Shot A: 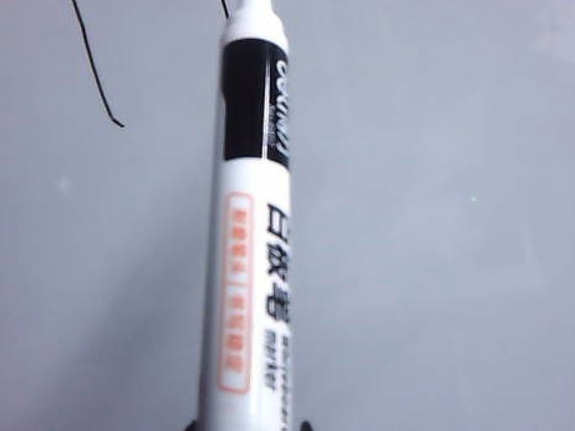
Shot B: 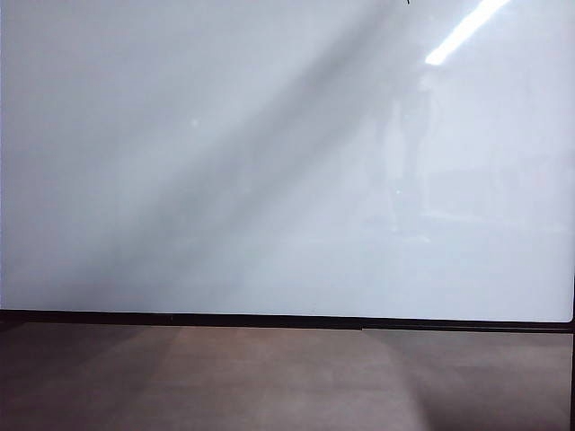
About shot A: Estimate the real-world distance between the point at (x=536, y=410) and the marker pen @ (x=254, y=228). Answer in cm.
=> 29.6 centimeters
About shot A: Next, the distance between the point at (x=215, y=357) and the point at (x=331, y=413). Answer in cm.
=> 28.3 centimeters
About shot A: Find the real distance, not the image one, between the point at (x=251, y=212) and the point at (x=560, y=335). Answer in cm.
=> 28.9 centimeters
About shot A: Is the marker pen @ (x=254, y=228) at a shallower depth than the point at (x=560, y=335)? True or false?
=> True
